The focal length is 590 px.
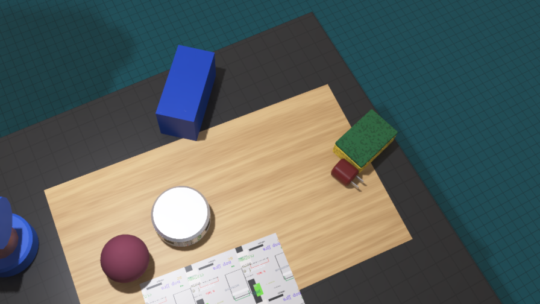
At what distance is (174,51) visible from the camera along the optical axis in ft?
6.66

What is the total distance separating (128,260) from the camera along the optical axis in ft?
2.59

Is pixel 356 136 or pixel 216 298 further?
pixel 356 136

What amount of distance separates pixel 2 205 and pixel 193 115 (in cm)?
28.6

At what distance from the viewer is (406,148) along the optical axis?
193.3cm

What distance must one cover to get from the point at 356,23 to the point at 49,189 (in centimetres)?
148.0

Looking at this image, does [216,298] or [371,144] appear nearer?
[216,298]

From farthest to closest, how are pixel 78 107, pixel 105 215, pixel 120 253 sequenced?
pixel 78 107, pixel 105 215, pixel 120 253

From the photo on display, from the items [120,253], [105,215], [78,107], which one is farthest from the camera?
[78,107]

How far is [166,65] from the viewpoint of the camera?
200.7cm

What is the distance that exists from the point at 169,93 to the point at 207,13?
1281 mm

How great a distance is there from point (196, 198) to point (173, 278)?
119mm

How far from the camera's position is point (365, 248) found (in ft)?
2.88

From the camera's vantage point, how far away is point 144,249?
2.668 ft

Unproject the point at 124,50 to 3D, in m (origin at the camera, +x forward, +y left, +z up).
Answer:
(2.020, 0.499, 0.346)

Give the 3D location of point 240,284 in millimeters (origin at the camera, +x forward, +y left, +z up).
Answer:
(848, 42, -190)

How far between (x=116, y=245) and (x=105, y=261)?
0.03 meters

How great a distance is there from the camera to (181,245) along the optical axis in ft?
2.81

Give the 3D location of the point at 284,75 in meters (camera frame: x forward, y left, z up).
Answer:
(0.990, -0.024, 0.128)

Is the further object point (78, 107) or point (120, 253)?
point (78, 107)

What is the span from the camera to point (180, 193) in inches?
33.90

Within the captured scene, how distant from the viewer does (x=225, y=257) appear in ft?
2.83

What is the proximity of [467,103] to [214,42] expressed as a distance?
2.937ft
